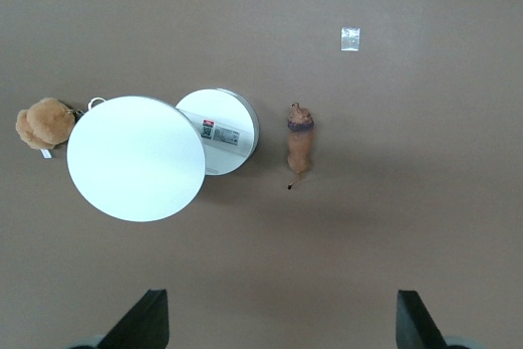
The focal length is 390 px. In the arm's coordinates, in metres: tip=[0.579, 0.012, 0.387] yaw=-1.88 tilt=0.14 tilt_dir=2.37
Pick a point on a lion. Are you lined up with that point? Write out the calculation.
Lion: pixel (301, 142)
Spot straight below the gripper: (318, 136)
Error right in the image ≈ -0.020 m
Error up in the image ≈ 0.001 m
Image right, in the arm's axes = (cos(yaw), sin(yaw)) = (cos(-1.88), sin(-1.88)) = (-0.304, -0.953)
Image up, in the arm's axes = (-sin(yaw), cos(yaw)) = (0.953, -0.304)
Move = error right · image right + error up · image up = -0.020 · (-0.304, -0.953) + 0.001 · (0.953, -0.304) = (0.007, 0.019) m
Goal = tip + move = (0.579, 0.012) + (0.007, 0.019) = (0.586, 0.031) m
Distance to move = √(0.007² + 0.019²) = 0.02025 m
Lined up (within 0.02 m)? 0.02025 ≥ 0.02, so no
